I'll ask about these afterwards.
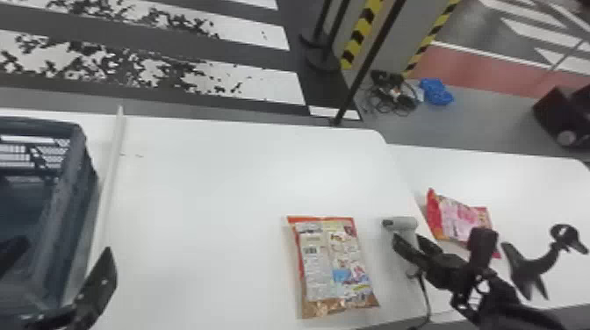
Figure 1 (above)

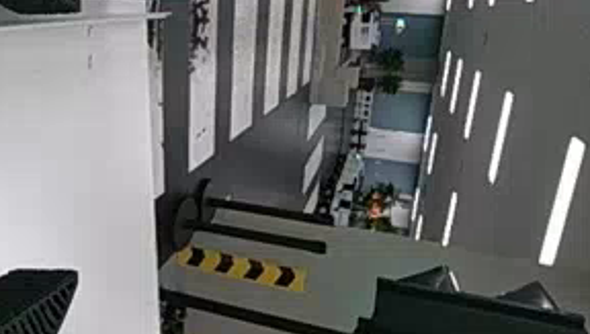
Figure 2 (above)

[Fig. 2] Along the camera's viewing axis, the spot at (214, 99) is 2.94 m out.
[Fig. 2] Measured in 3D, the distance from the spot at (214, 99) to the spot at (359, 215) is 8.59 m.
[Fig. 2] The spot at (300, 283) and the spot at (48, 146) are 2.25 m apart.
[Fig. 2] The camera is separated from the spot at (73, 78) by 0.49 m.
